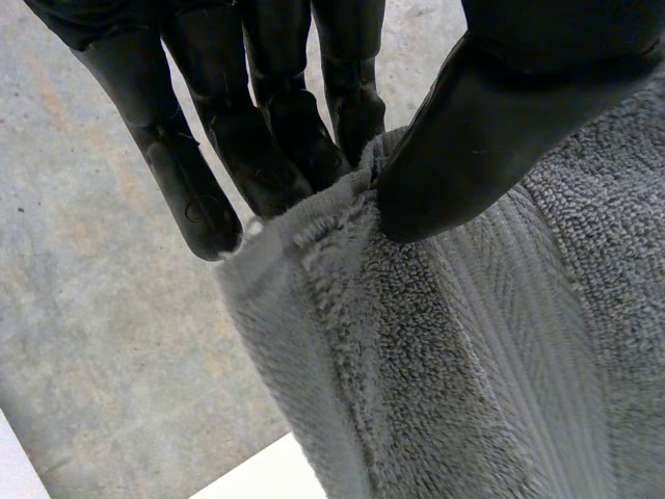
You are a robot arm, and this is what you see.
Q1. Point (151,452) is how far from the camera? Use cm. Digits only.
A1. 57.8

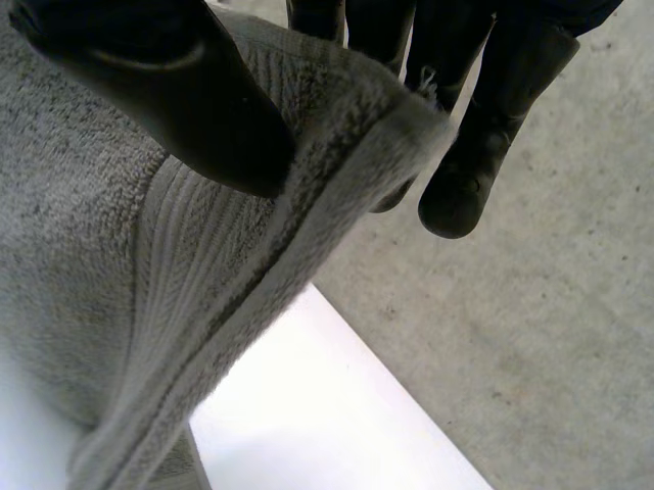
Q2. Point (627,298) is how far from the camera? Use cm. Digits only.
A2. 52.4

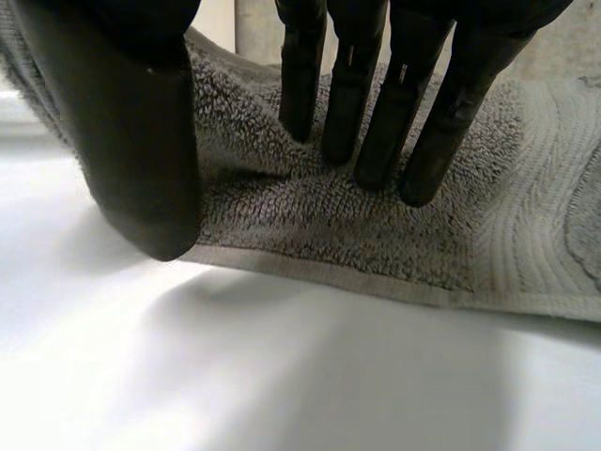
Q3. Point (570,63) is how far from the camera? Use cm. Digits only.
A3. 52.0

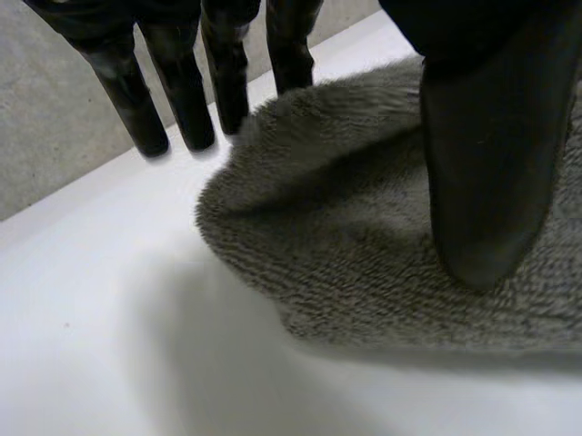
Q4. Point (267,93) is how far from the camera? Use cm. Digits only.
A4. 60.2

